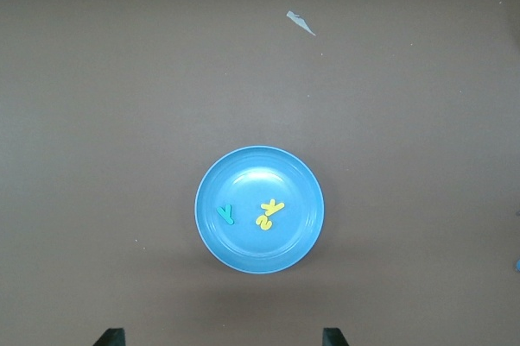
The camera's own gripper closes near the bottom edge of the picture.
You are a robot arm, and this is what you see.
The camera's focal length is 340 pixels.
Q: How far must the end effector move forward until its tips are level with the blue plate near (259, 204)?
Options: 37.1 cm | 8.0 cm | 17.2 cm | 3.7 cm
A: 37.1 cm
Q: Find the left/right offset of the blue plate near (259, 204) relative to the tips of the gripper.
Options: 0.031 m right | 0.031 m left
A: 0.031 m right
